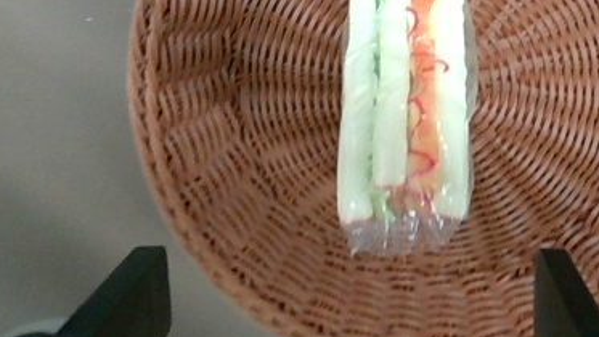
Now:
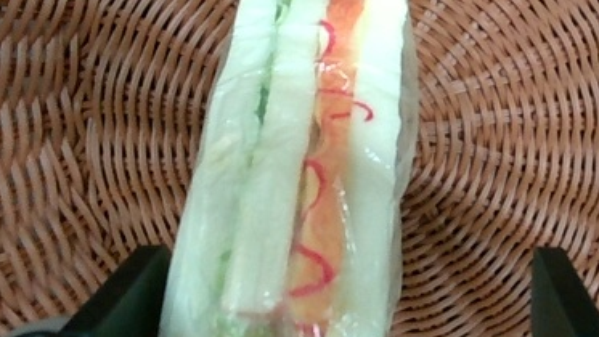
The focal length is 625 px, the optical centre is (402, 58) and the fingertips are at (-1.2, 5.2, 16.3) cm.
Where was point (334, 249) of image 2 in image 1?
[434, 149]
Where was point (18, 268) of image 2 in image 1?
[211, 190]
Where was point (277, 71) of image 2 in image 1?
[383, 44]
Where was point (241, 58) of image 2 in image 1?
[359, 37]
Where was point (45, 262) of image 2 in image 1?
[226, 185]
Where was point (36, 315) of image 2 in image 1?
[226, 220]
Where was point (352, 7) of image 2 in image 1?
out of view
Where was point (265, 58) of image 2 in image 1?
[374, 36]
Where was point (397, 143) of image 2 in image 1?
[466, 84]
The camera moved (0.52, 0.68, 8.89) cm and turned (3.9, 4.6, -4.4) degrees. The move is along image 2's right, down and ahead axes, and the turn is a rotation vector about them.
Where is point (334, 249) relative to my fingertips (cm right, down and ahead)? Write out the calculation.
Match in image 1: (434, 149)
Lens distortion: small
With the camera's turn undone = (434, 149) rotated by (-3.9, -4.6, 4.4) degrees = (375, 193)
Parallax in y = 193 − 249 = -56 px
Pixels from centre = 193 − 58 = 135 px
Depth = (focal length × move down − pixels from centre × move ahead) ÷ parallax = (625 × 0.68 − 135 × 8.89) ÷ (-56) = (425 − 1200.15) ÷ (-56) = -775.15 ÷ (-56) = 13.8 cm
Right of the camera = (x − centre x) × depth ÷ focal length = (334 − 402) × 13.8 ÷ 625 = -1.5 cm
Down from the camera = (y − centre y) × depth ÷ focal length = (249 − 58) × 13.8 ÷ 625 = 4.2 cm
Offset = (right, down, depth) − fingertips = (-1.5, 4.2, 13.8) − (-1.2, 5.2, 16.3) = (-0.3, -1.0, -2.5) cm
Between the fingers? maybe
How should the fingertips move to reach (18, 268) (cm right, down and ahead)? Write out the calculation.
Match in image 1: (211, 190)
Lens distortion: small
With the camera's turn undone = (211, 190) rotated by (-3.9, -4.6, 4.4) degrees = (139, 222)
Parallax in x = 139 − 18 = 121 px
Pixels from centre = 139 − 402 = -263 px
Depth = (focal length × move right − pixels from centre × move ahead) ÷ parallax = (625 × 0.52 − (-263) × 8.89) ÷ 121 = (325 − (-2338.07)) ÷ 121 = 2663.07 ÷ 121 = 22.0 cm
Right of the camera ≈ -13.7 cm
Down from the camera ≈ 7.5 cm
Offset = (right, down, depth) − fingertips = (-13.7, 7.5, 22.0) − (-1.2, 5.2, 16.3) = (-12.5, 2.3, 5.7) cm
Between the fingers? no
